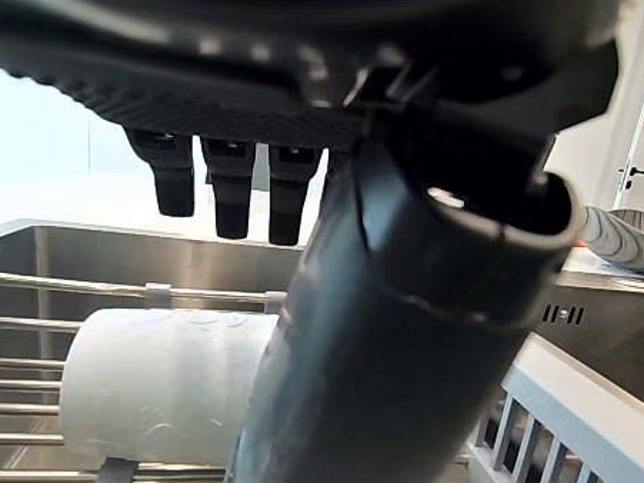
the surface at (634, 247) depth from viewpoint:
53 cm.
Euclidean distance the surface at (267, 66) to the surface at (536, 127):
4 cm.
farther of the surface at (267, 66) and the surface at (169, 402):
The surface at (169, 402).
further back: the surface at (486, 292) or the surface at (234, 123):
The surface at (234, 123).
